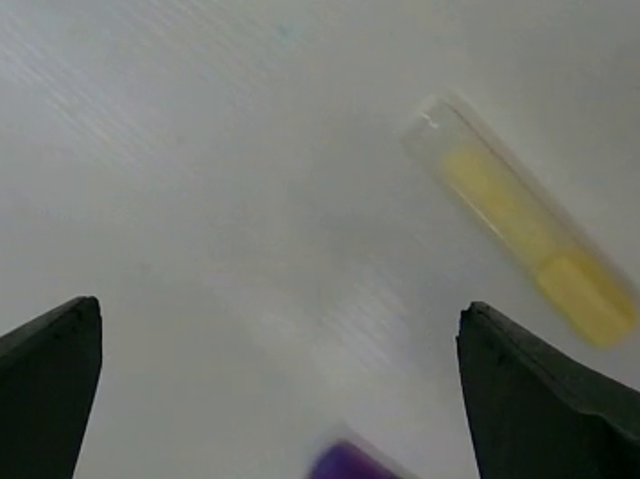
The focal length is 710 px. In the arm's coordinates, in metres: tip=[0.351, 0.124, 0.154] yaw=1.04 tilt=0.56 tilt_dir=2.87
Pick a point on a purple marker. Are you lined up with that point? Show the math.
Purple marker: at (346, 476)
Where the gripper would land: (347, 163)
Offset right in the image ≈ 0.003 m
Offset up in the image ≈ -0.142 m
Image right, in the arm's axes = (cos(yaw), sin(yaw)) = (cos(1.04), sin(1.04)) = (0.506, 0.862)
Image up, in the arm's axes = (-sin(yaw), cos(yaw)) = (-0.862, 0.506)
Move = offset right · image right + offset up · image up = 0.003 · (0.506, 0.862) + (-0.142) · (-0.862, 0.506) = (0.124, -0.069) m
Target = tip + move = (0.351, 0.124) + (0.124, -0.069) = (0.475, 0.055) m
Length of the move = √(0.124² + (-0.069)²) = 0.142 m
Lined up (within 0.02 m)? 0.142 ≥ 0.02, so no
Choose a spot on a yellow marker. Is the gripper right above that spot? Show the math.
Yellow marker: at (578, 282)
Where the gripper would land: (347, 163)
Offset right in the image ≈ 0.089 m
Offset up in the image ≈ -0.038 m
Image right, in the arm's axes = (cos(yaw), sin(yaw)) = (cos(1.04), sin(1.04)) = (0.506, 0.862)
Image up, in the arm's axes = (-sin(yaw), cos(yaw)) = (-0.862, 0.506)
Move = offset right · image right + offset up · image up = 0.089 · (0.506, 0.862) + (-0.038) · (-0.862, 0.506) = (0.078, 0.057) m
Target = tip + move = (0.351, 0.124) + (0.078, 0.057) = (0.429, 0.181) m
Length of the move = √(0.078² + 0.057²) = 0.097 m
Lined up (within 0.02 m)? 0.097 ≥ 0.02, so no
